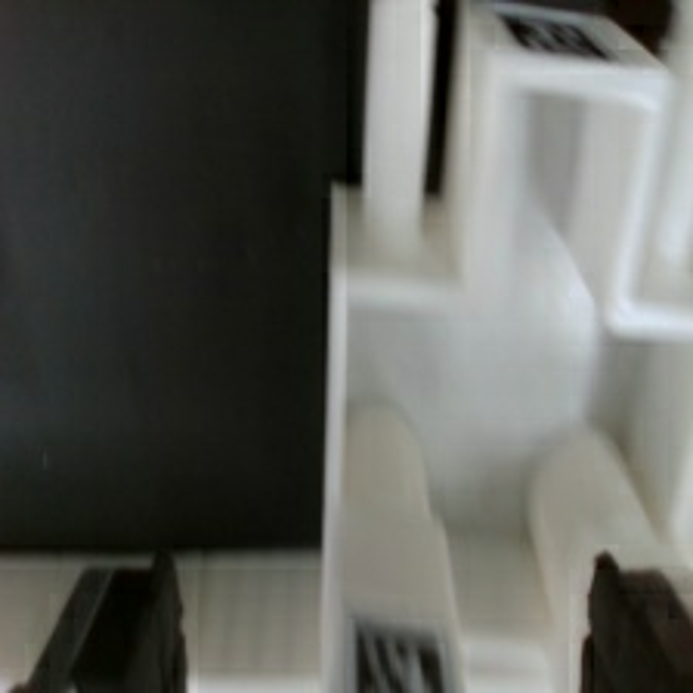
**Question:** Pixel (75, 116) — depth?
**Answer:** Roughly 13.1 cm.

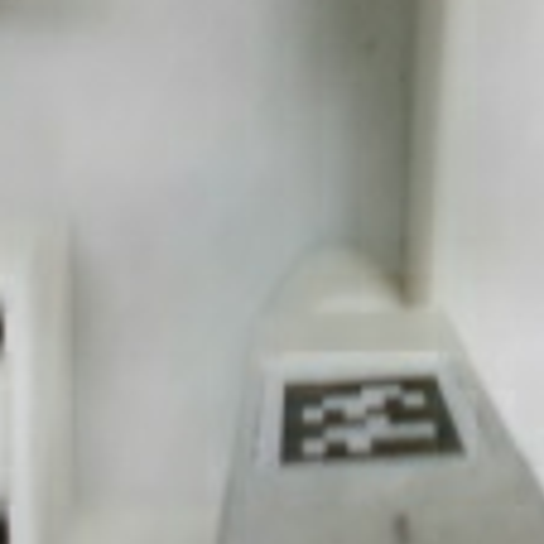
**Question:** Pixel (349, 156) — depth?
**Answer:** Roughly 14.8 cm.

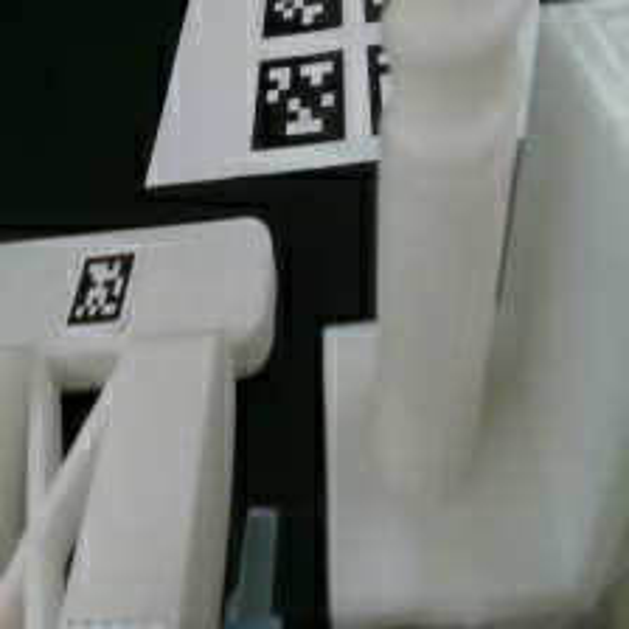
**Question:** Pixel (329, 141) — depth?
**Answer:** Roughly 22.1 cm.

